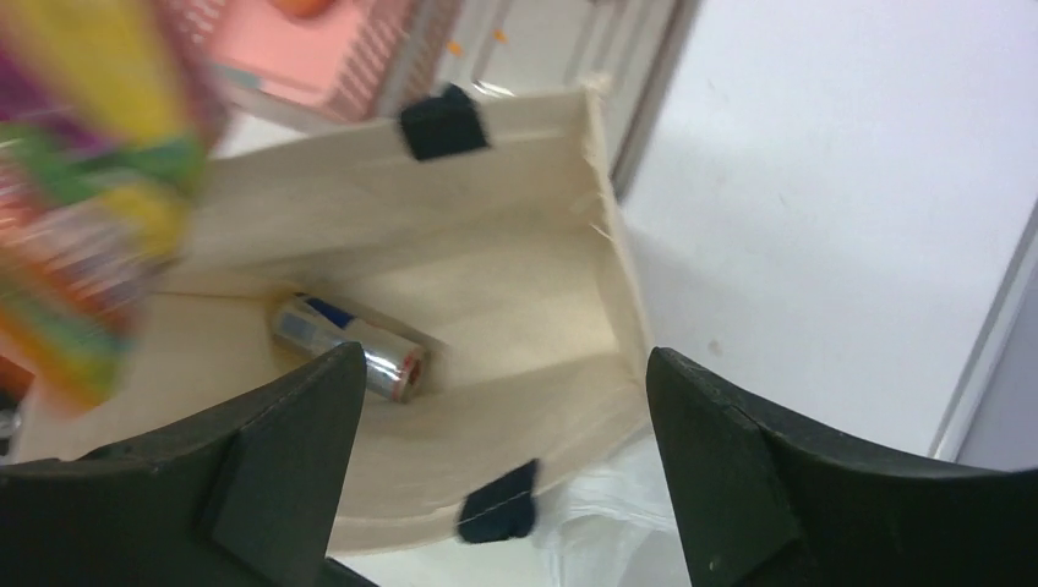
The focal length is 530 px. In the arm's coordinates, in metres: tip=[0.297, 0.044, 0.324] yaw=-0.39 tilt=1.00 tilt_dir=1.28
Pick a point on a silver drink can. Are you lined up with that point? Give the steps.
Silver drink can: pixel (383, 355)
Where the gripper would land if lowered vertically: (567, 357)
Error right in the picture: about -0.149 m
Error up in the picture: about 0.002 m
Picture right, in the arm's axes = (cos(yaw), sin(yaw)) = (cos(-0.39), sin(-0.39)) = (0.925, -0.380)
Picture up, in the arm's axes = (-sin(yaw), cos(yaw)) = (0.380, 0.925)
Move = error right * picture right + error up * picture up = -0.149 * (0.925, -0.380) + 0.002 * (0.380, 0.925) = (-0.137, 0.058) m
New position = tip + move = (0.297, 0.044) + (-0.137, 0.058) = (0.160, 0.102) m
Distance to move = sqrt((-0.137)^2 + 0.058^2) = 0.149 m
Lined up (within 0.02 m)? 0.149 >= 0.02, so no
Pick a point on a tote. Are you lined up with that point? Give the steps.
Tote: pixel (514, 318)
Where the gripper would land if lowered vertically: (567, 357)
Error right in the picture: about -0.047 m
Error up in the picture: about 0.035 m
Picture right, in the arm's axes = (cos(yaw), sin(yaw)) = (cos(-0.39), sin(-0.39)) = (0.925, -0.380)
Picture up, in the arm's axes = (-sin(yaw), cos(yaw)) = (0.380, 0.925)
Move = error right * picture right + error up * picture up = -0.047 * (0.925, -0.380) + 0.035 * (0.380, 0.925) = (-0.030, 0.050) m
New position = tip + move = (0.297, 0.044) + (-0.030, 0.050) = (0.267, 0.094) m
Distance to move = sqrt((-0.030)^2 + 0.050^2) = 0.058 m
Lined up (within 0.02 m)? 0.058 >= 0.02, so no
